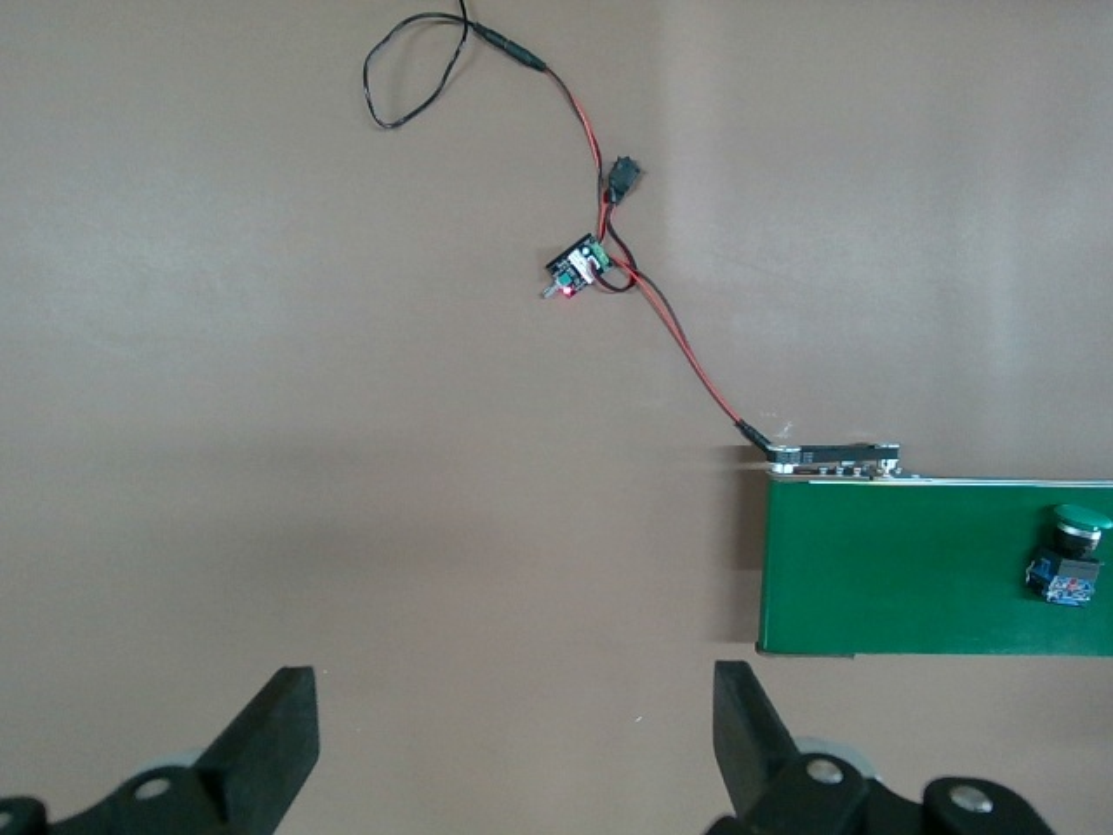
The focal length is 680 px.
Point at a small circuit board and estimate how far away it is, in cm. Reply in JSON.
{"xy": [585, 260], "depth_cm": 58.5}
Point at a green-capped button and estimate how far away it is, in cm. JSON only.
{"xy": [1080, 517], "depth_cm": 54.6}
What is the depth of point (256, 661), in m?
0.64
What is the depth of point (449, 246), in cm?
59.4
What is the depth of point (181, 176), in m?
0.58
